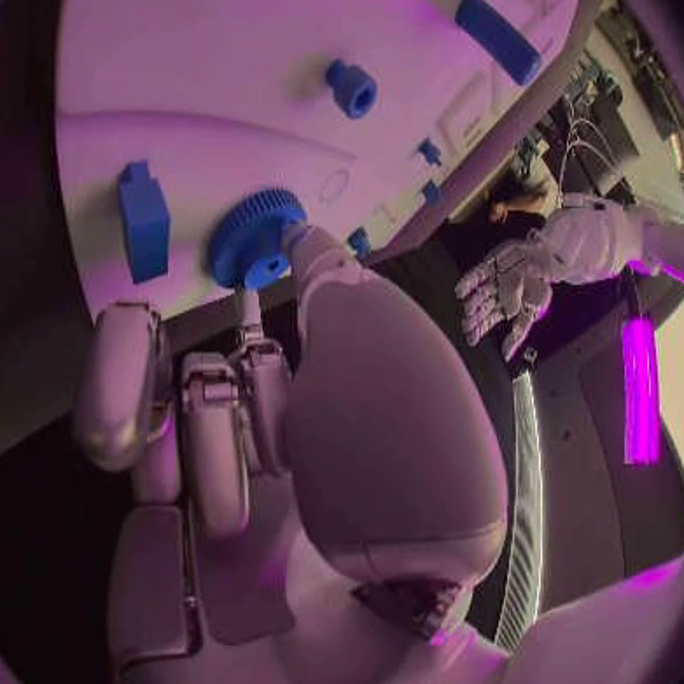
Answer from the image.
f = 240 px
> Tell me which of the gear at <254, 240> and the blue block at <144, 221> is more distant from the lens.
The gear
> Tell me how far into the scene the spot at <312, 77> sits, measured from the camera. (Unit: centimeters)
5.7 centimeters
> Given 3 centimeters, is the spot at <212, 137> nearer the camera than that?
No
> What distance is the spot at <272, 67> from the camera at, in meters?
0.046 meters
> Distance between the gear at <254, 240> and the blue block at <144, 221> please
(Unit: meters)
0.067 meters
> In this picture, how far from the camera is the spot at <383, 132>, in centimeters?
12.2 centimeters
